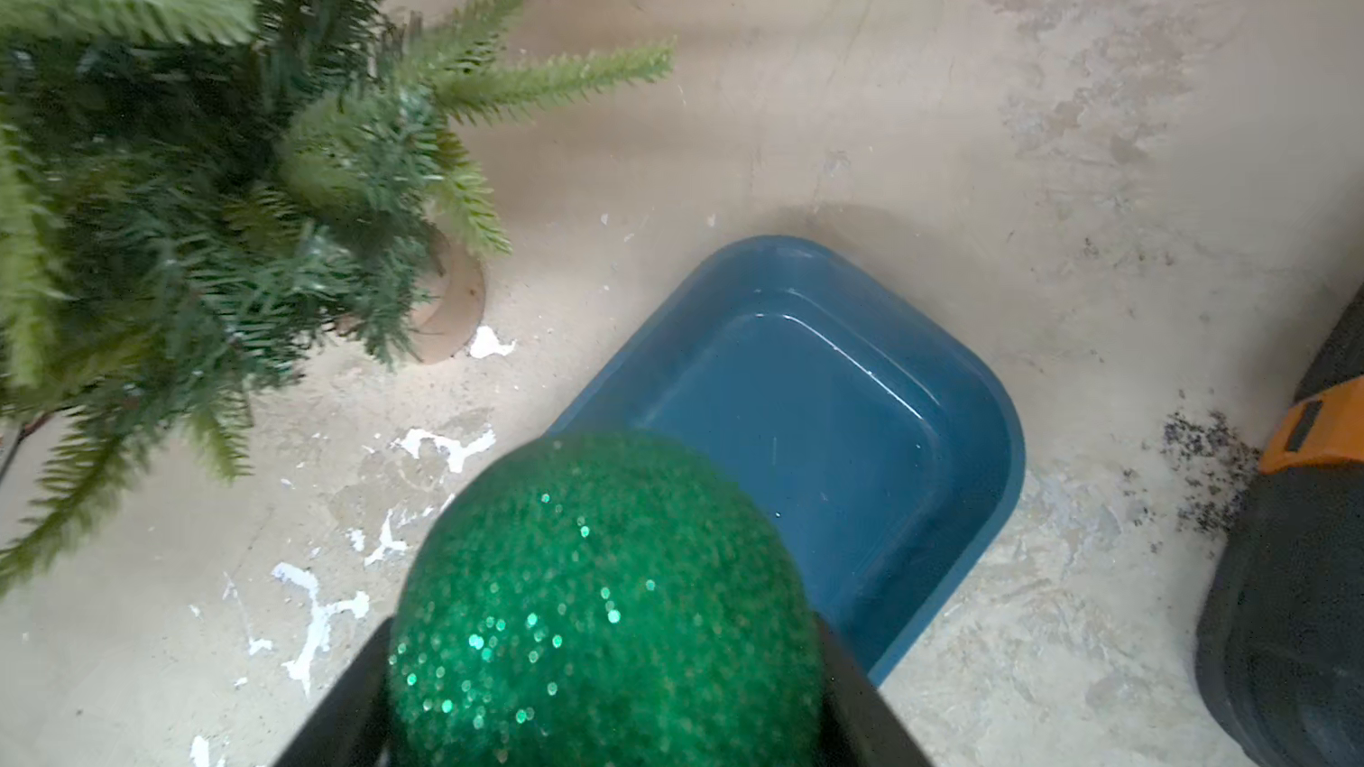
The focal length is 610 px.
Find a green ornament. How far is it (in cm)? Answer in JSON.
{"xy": [610, 667], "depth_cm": 6.2}
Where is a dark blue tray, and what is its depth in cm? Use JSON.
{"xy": [785, 363], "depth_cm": 34.6}
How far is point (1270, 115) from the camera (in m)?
0.336
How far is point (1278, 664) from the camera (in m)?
0.218
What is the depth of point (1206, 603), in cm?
26.5
